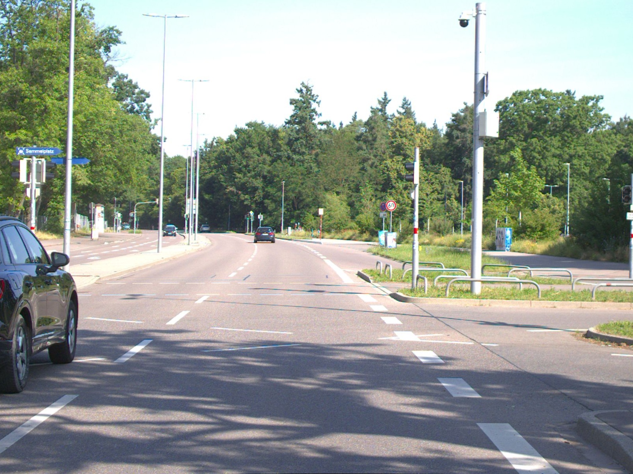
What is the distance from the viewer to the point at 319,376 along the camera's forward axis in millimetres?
13545

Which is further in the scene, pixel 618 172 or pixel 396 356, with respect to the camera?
pixel 618 172

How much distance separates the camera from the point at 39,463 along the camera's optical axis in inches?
335

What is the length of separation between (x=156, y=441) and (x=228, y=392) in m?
2.65

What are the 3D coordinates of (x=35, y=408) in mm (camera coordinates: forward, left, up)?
(10980, 2269, -1376)

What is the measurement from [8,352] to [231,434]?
91.8 inches

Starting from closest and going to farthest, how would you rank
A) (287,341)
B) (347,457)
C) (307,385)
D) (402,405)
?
(347,457)
(402,405)
(307,385)
(287,341)

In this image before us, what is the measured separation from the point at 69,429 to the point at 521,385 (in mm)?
4903

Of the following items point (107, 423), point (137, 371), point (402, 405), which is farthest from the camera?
point (137, 371)

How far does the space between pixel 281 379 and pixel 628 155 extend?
5203 centimetres

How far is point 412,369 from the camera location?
14429 millimetres

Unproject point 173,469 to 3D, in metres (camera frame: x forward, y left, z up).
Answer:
(8.39, 0.89, -1.43)

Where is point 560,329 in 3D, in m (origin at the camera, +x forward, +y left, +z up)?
(20.57, -3.71, -1.39)

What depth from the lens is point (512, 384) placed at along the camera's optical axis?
1310 cm

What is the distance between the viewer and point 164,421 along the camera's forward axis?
10.4 m

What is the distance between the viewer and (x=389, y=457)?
353 inches

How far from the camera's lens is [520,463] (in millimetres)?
8799

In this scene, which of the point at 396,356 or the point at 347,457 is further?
the point at 396,356

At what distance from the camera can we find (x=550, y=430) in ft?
33.5

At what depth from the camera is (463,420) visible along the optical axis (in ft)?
35.2

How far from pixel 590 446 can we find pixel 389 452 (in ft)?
5.16

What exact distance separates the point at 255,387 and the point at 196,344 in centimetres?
456
